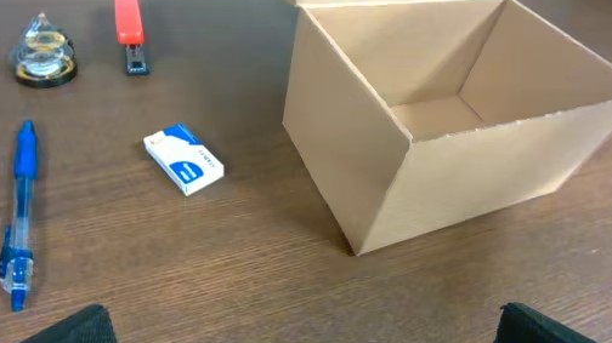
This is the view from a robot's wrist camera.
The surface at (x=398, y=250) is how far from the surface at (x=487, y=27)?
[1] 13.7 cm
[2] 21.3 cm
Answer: 2
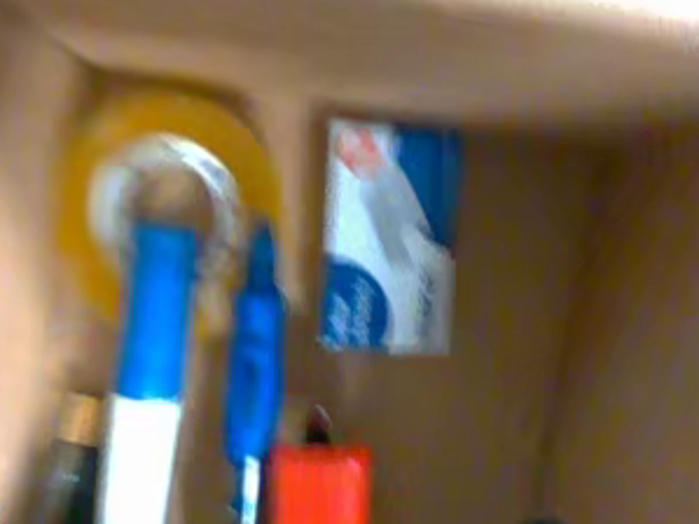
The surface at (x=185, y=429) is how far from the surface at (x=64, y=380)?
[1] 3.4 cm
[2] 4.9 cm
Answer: 1
